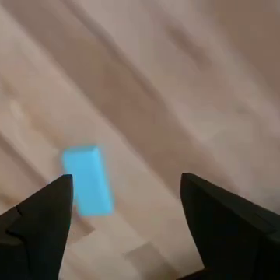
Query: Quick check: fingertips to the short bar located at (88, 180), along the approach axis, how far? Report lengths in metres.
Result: Around 0.098 m
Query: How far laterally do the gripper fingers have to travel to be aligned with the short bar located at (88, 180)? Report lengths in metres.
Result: 0.026 m to the left
